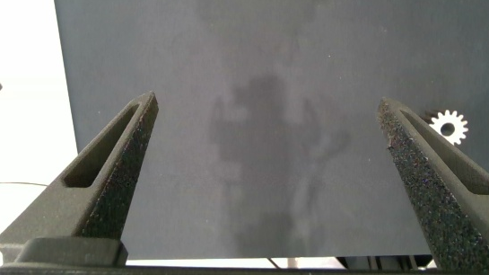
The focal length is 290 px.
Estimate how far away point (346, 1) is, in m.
0.32
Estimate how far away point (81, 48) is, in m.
0.35
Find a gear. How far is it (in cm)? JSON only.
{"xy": [447, 123], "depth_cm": 31.3}
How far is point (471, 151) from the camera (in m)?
0.33
